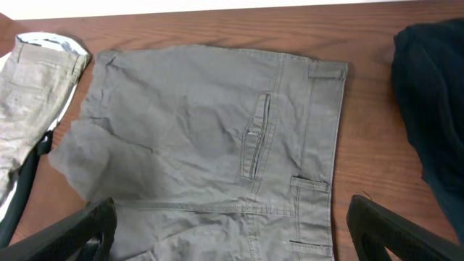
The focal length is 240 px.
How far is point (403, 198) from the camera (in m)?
0.27
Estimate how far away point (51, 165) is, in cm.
49.9
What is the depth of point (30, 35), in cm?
59.0
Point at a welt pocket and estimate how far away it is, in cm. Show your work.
Location: (255, 130)
Endpoints: (244, 176), (263, 93)
Apparent size = sqrt((263 - 244)^2 + (176 - 93)^2) = 85 px
Physical size ≈ 13.4 cm
Distance from the camera = focal length * physical size / apparent size = 240 * 13.4 / 85 = 37.8 cm
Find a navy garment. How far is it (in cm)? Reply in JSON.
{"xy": [428, 66], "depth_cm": 25.3}
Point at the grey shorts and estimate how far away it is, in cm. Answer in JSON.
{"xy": [200, 138], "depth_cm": 39.2}
